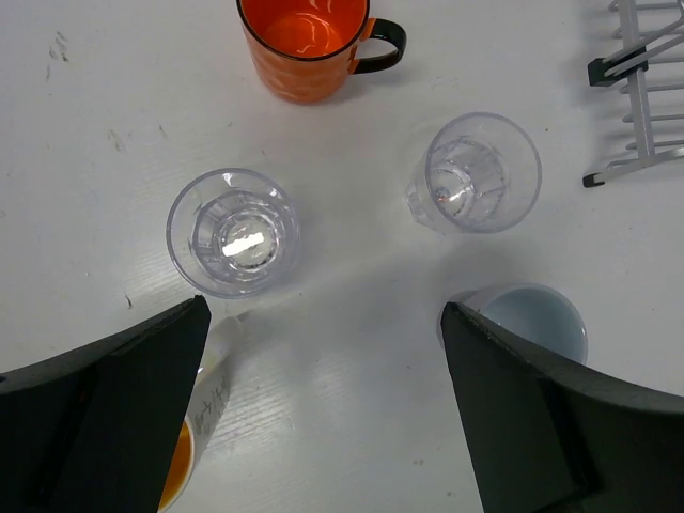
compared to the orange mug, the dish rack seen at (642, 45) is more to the right in this shot.
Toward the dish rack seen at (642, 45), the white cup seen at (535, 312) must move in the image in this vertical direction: up.
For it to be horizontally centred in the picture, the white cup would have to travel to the left.
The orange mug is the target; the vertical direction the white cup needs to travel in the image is up.
